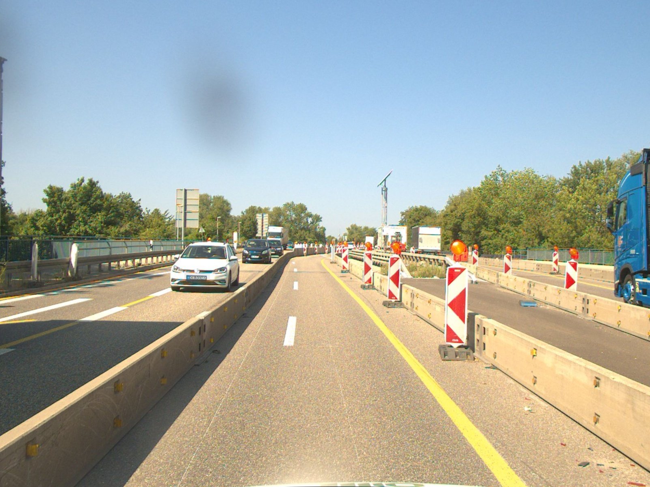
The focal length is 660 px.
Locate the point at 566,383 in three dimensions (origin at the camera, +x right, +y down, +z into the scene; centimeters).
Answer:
(225, 125, 609)

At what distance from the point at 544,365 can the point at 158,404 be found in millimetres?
3812

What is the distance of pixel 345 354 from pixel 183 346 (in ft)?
8.53

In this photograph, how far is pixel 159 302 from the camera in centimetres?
1624

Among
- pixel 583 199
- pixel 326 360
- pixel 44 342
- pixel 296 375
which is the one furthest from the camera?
pixel 583 199

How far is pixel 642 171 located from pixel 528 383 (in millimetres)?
11238

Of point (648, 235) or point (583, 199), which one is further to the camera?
point (583, 199)

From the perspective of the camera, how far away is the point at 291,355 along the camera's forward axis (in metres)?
8.84

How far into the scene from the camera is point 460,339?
9136 millimetres

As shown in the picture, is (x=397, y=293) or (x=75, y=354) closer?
(x=75, y=354)

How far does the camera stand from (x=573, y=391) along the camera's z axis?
589cm

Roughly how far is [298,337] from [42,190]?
50616mm

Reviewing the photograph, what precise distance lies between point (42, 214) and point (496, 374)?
55898mm

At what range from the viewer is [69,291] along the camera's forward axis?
61.4ft

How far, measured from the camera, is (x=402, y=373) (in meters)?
7.65

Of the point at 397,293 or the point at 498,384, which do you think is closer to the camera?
the point at 498,384

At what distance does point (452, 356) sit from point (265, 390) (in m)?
3.14

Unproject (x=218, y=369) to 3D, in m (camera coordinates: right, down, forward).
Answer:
(-1.28, 1.44, 7.88)

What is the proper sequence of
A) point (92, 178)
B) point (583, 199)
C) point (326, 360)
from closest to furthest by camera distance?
point (326, 360), point (92, 178), point (583, 199)

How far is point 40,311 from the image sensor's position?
45.5 feet

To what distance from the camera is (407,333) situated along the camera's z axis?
36.5 ft

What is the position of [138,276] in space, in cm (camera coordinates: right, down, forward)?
(-737, 126, 2613)

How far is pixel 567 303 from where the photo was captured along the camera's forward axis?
16430 millimetres
